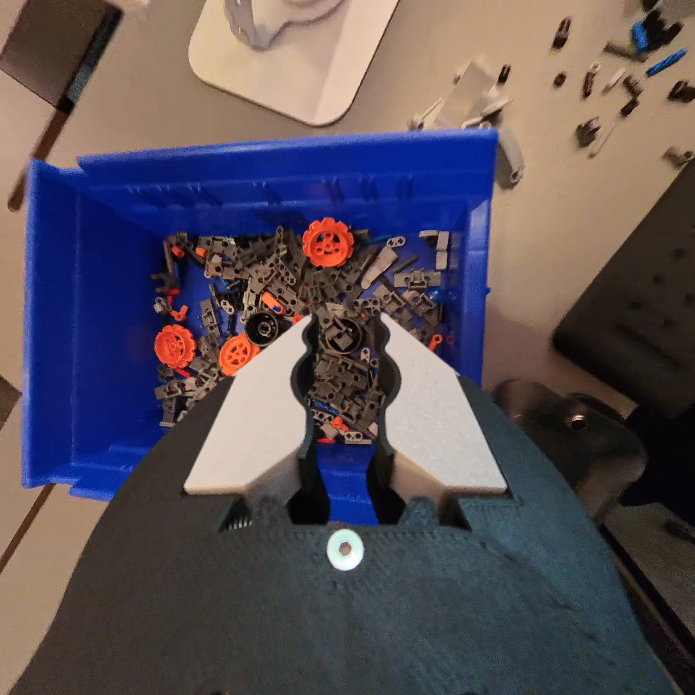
Operator: the blue plastic bin @ <90, 300> further than 140 mm from cam
Robot: yes
Operator: point <636, 402> further than 500 mm from cam
Robot: no
Operator: point <390, 103> further than 500 mm from cam
Robot: no
Operator: point <282, 114> further than 120 mm from cam
Robot: yes
